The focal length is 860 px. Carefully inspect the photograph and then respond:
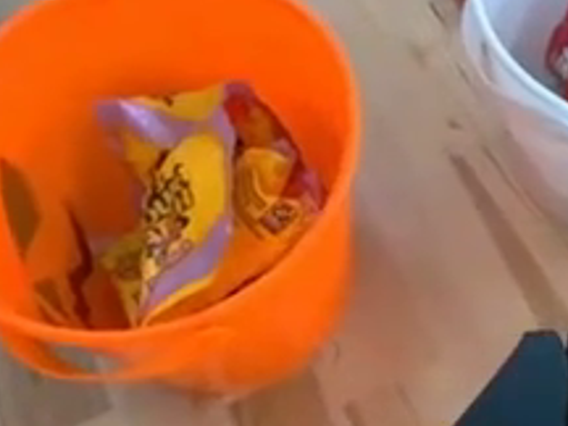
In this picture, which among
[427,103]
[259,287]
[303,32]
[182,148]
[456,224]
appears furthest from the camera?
[427,103]

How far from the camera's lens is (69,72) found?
0.355 m

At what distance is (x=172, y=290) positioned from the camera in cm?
31.1

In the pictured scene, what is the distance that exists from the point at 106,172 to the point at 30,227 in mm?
46

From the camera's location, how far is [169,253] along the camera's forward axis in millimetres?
320

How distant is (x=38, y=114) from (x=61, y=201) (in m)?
0.040

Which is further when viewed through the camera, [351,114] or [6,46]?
[6,46]

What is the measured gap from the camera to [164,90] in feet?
1.229

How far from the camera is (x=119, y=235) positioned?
40.4 cm

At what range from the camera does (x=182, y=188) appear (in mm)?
337

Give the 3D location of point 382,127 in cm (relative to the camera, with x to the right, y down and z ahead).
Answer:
(4.9, -4.2, 42.1)

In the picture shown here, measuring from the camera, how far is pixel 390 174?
1.336 feet

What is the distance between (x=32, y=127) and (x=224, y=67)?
0.246 ft

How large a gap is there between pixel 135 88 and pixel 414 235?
0.134 m

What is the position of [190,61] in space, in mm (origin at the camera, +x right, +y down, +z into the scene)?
(-35, -61, 363)

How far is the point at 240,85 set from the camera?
356mm

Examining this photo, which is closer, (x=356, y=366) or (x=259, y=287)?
(x=259, y=287)
